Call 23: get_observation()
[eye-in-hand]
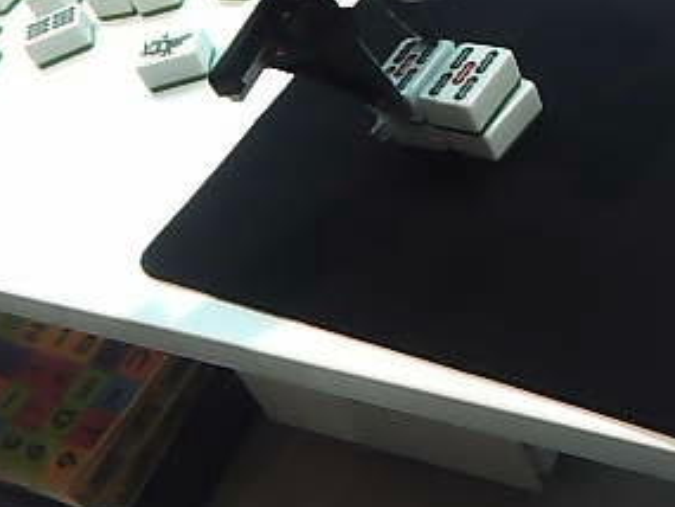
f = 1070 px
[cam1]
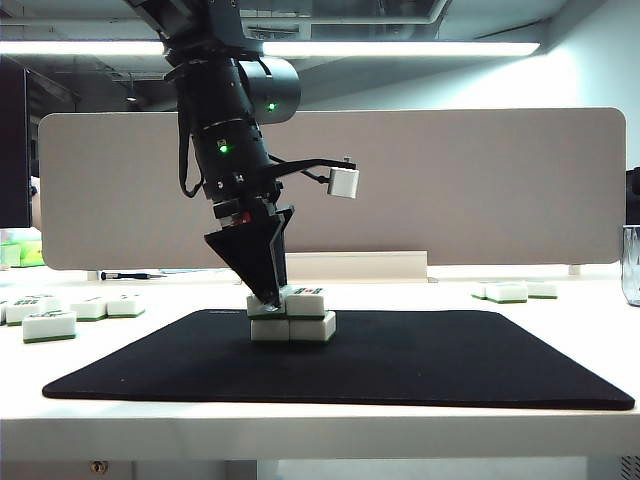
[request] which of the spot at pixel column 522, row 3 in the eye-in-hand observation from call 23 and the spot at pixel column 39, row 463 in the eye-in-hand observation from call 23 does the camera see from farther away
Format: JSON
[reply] {"value": "spot at pixel column 39, row 463 in the eye-in-hand observation from call 23"}
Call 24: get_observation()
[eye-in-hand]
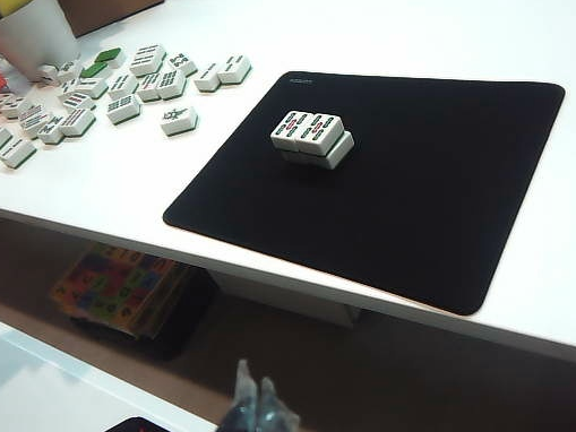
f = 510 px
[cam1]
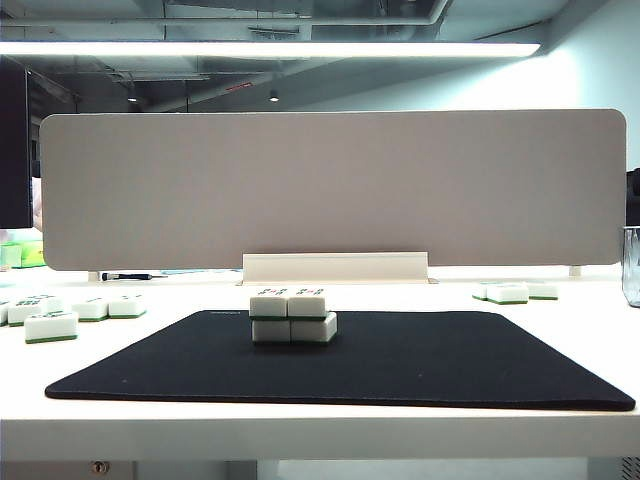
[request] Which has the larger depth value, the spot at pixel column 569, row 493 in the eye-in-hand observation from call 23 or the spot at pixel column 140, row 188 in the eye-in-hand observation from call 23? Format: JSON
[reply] {"value": "spot at pixel column 569, row 493 in the eye-in-hand observation from call 23"}
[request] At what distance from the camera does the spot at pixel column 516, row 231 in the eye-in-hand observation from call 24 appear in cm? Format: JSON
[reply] {"value_cm": 42}
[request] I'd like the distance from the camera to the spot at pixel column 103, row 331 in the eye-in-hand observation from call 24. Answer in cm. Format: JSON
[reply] {"value_cm": 152}
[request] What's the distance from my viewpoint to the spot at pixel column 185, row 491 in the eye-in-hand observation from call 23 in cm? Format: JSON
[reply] {"value_cm": 142}
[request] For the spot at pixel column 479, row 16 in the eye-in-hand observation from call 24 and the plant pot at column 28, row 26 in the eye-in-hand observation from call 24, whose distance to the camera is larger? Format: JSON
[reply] {"value": "plant pot at column 28, row 26 in the eye-in-hand observation from call 24"}
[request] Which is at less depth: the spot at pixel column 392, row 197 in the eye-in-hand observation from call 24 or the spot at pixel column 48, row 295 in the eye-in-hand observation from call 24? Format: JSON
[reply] {"value": "spot at pixel column 392, row 197 in the eye-in-hand observation from call 24"}
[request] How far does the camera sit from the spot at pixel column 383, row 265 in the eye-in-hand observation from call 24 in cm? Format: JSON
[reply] {"value_cm": 44}
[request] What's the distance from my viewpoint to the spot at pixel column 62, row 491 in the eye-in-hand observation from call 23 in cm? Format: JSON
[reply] {"value_cm": 129}
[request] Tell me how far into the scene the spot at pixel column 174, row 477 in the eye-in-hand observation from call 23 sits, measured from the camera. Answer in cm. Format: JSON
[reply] {"value_cm": 140}
